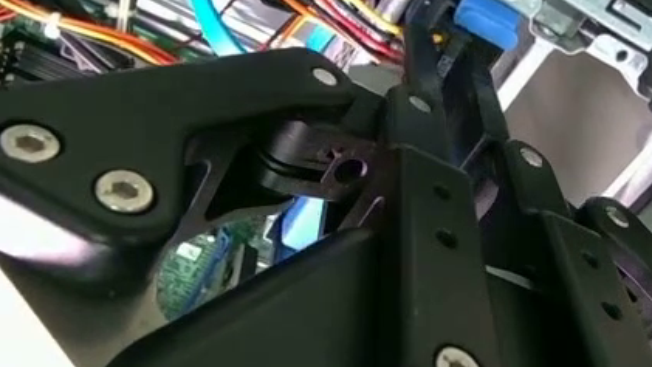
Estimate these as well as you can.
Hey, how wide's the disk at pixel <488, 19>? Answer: 11 millimeters
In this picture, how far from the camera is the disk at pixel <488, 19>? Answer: 154 millimeters
